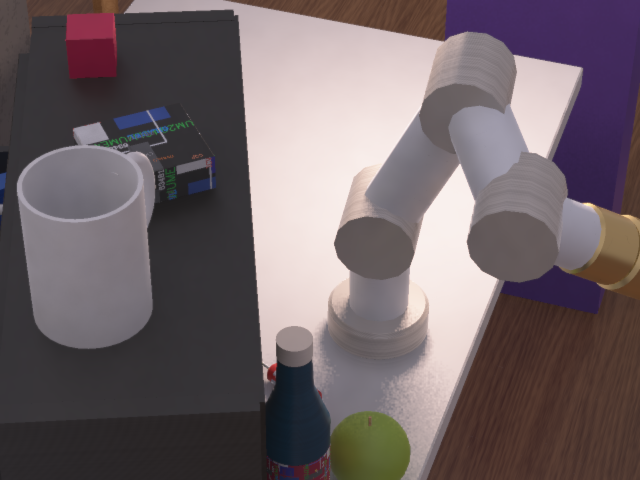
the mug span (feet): 0.4
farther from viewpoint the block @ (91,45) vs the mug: block
